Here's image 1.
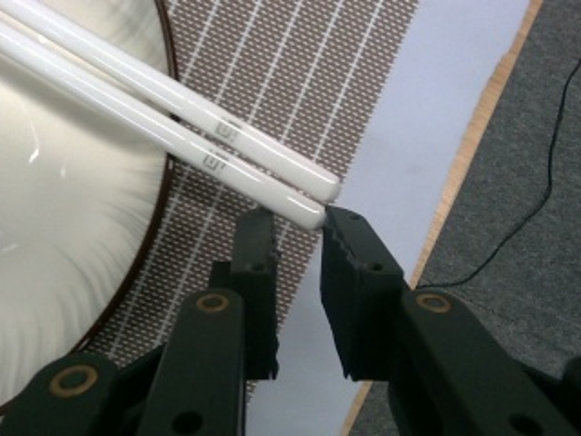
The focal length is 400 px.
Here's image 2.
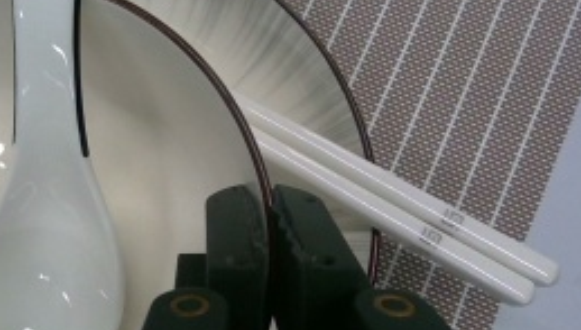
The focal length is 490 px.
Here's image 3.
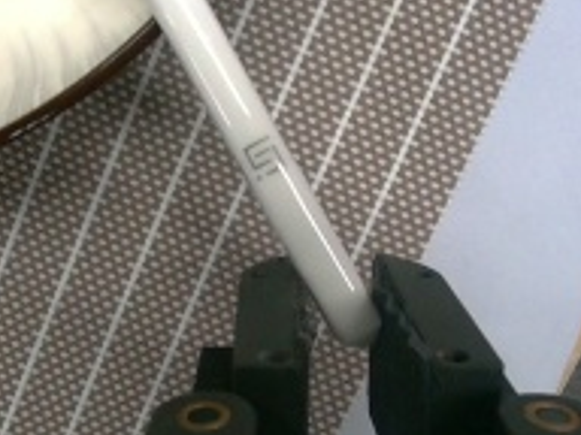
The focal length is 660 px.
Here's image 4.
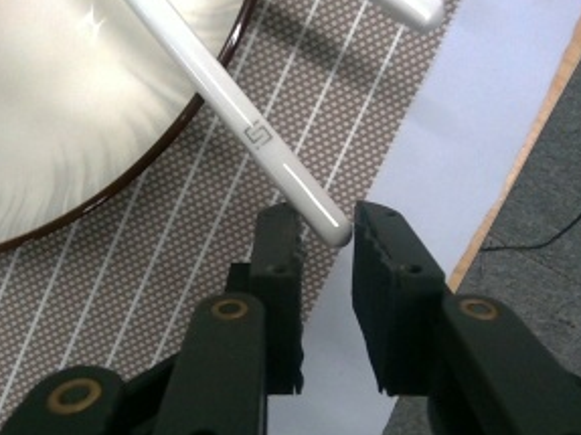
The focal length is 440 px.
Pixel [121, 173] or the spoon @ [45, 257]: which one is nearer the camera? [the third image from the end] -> Between the spoon @ [45, 257] and pixel [121, 173], the nearer to the camera turns out to be the spoon @ [45, 257].
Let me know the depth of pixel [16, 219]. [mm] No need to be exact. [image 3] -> The estimated depth of pixel [16, 219] from the camera is 130 mm.
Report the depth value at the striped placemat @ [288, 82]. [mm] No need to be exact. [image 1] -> The depth of the striped placemat @ [288, 82] is 135 mm.
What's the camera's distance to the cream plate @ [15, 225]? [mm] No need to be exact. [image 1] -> The camera is separated from the cream plate @ [15, 225] by 116 mm.
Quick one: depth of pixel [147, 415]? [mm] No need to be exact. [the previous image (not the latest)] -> From the lens, pixel [147, 415] is about 133 mm away.
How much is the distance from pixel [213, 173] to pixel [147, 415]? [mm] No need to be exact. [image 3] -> The 3D distance between pixel [213, 173] and pixel [147, 415] comes to 52 mm.
